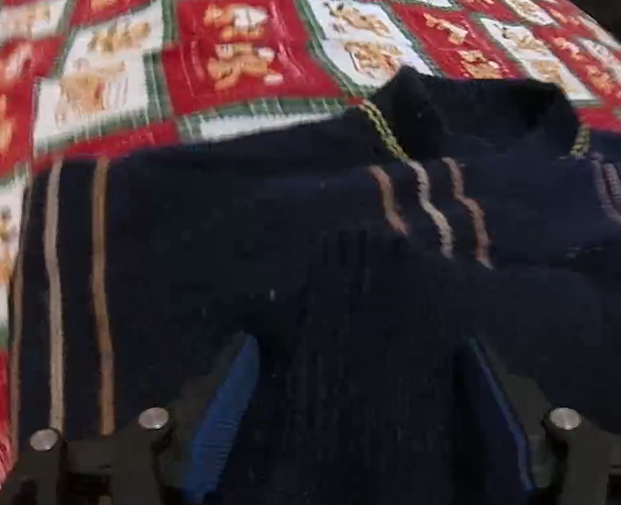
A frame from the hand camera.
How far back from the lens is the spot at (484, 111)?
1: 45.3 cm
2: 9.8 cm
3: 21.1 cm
3: 21.1 cm
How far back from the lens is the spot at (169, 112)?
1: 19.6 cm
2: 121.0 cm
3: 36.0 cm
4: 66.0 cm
1: 19.6 cm
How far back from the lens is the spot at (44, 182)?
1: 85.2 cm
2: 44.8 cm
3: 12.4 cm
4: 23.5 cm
3: 12.4 cm
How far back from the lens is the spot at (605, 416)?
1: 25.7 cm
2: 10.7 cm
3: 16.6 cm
2: 10.7 cm
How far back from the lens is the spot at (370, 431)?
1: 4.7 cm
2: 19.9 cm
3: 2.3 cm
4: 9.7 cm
4: 9.7 cm
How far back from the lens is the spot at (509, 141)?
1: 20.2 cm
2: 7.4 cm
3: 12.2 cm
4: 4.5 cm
1: 20.2 cm
